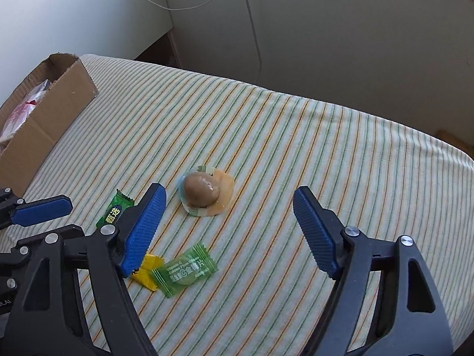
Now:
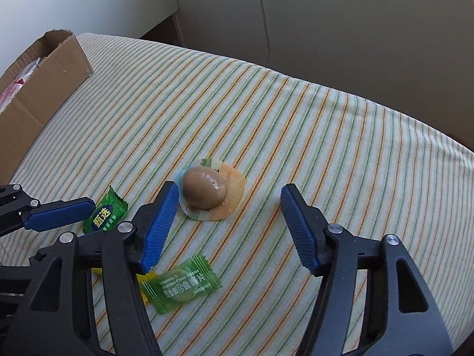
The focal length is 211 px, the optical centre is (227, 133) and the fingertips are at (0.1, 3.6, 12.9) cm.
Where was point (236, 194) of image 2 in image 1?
[227, 193]
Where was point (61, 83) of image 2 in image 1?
[70, 103]
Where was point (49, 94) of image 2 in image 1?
[60, 114]
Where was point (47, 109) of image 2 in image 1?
[58, 127]
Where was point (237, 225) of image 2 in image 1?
[229, 218]
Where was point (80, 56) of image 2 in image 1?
[87, 79]
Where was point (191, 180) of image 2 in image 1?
[190, 184]
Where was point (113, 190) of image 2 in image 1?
[123, 194]
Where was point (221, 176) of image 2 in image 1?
[214, 179]
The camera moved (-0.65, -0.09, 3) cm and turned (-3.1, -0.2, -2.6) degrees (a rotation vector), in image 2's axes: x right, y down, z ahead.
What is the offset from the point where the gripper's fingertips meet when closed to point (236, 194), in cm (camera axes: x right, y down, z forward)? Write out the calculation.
Match in image 1: (227, 193)
Lens distortion: small
Without the rotation = (227, 193) rotated by (3.1, 0.2, 2.6) degrees = (225, 181)
Parallax in y = 181 - 194 = -13 px
Pixels from centre = 181 - 133 = 48 px
Depth = (focal length * move down - pixels from centre * move ahead) / parallax = (211 * (-0.09) - 48 * 3) / (-13) = (-18.99 - 144) / (-13) = -162.99 / (-13) = 12.5 cm
Right of the camera = (x - centre x) * depth / focal length = (236 - 227) * 12.5 / 211 = 0.5 cm
Down from the camera = (y - centre y) * depth / focal length = (194 - 133) * 12.5 / 211 = 3.6 cm
From the fingertips = (right, down, depth) - fingertips = (0.5, 3.6, 12.5) - (0.1, 3.6, 12.9) = (0.4, 0.0, -0.4) cm
Between the fingers? yes
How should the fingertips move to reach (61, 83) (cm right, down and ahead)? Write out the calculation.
Match in image 1: (70, 103)
Lens distortion: too large to triangulate
Estimated depth ≈ 18.5 cm
Right of the camera ≈ -19.5 cm
Down from the camera ≈ -5.8 cm
From the fingertips = (right, down, depth) - fingertips = (-19.5, -5.8, 18.5) - (0.1, 3.6, 12.9) = (-19.6, -9.4, 5.6) cm
Between the fingers? no
